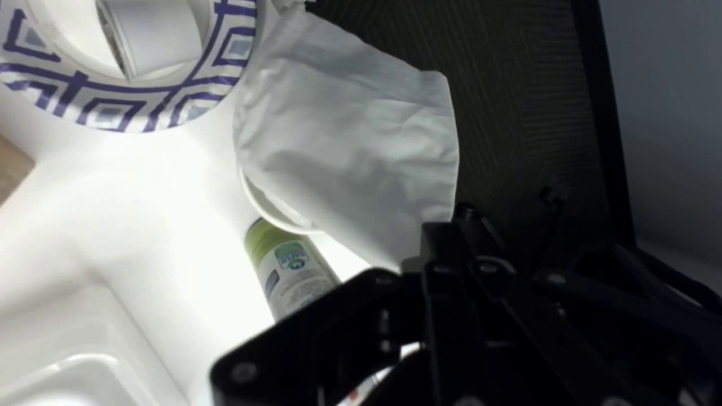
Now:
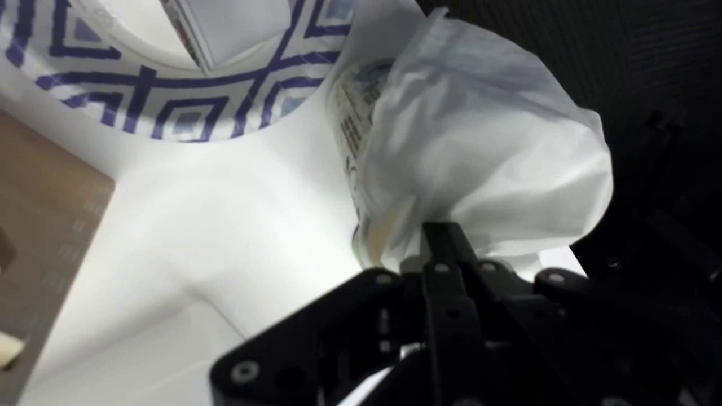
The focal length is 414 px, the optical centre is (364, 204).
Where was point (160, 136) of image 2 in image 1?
[84, 122]
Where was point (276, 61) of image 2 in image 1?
[188, 81]
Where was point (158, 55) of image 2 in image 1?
[92, 64]
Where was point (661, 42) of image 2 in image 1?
[547, 129]
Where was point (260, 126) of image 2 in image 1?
[169, 125]
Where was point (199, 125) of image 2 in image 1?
[118, 118]
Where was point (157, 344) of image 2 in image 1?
[50, 316]
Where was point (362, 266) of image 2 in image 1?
[253, 263]
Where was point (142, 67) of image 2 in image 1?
[77, 72]
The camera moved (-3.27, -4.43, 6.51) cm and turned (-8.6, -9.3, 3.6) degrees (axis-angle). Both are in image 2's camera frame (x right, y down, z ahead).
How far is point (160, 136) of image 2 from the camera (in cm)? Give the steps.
Match in image 1: (84, 122)
Lens distortion: small
Corrected for the turn = (84, 122) rotated by (8.6, 9.3, -3.6) degrees = (159, 81)
Parallax in y = 81 - 136 = -55 px
Pixels from centre = 81 - 204 = -123 px
Depth = (focal length · move down - pixels from centre · move ahead) / parallax = (414 · (-4.43) - (-123) · 6.51) / (-55) = (-1834.02 - (-800.73)) / (-55) = -1033.29 / (-55) = 18.8 cm
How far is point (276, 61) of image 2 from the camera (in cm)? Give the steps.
Match in image 1: (188, 81)
Lens distortion: small
Corrected for the turn = (188, 81) rotated by (8.6, 9.3, -3.6) degrees = (247, 28)
Parallax in y = 28 - 61 = -33 px
Pixels from centre = 28 - 204 = -176 px
Depth = (focal length · move down - pixels from centre · move ahead) / parallax = (414 · (-4.43) - (-176) · 6.51) / (-33) = (-1834.02 - (-1145.76)) / (-33) = -688.26 / (-33) = 20.9 cm
